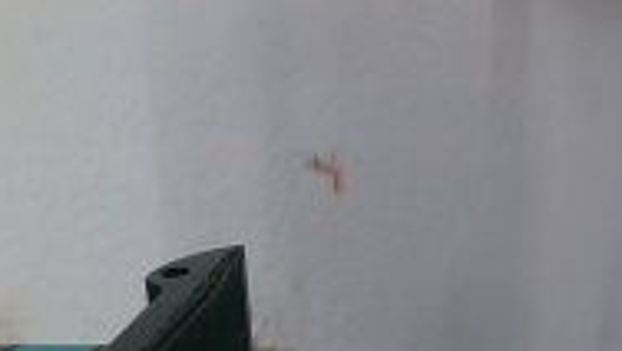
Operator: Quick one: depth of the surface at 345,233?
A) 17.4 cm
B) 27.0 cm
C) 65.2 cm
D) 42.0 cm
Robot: A
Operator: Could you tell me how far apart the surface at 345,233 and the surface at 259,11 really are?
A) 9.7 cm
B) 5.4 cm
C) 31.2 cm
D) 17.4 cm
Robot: B
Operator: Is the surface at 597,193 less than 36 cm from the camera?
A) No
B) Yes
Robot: B
